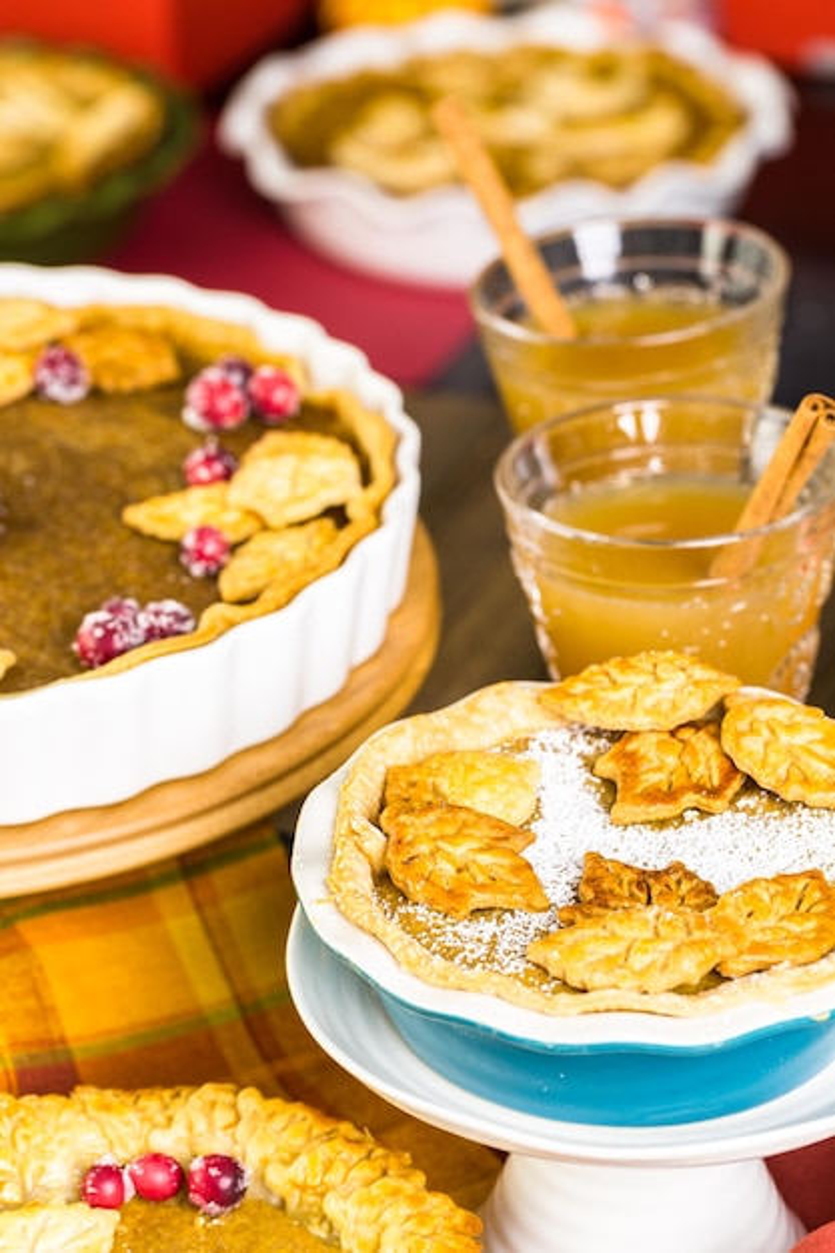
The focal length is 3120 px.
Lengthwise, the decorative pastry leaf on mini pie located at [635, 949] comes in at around 5 cm.
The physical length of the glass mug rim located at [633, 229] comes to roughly 10 cm.
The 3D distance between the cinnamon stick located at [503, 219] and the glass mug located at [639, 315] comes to 8 cm.
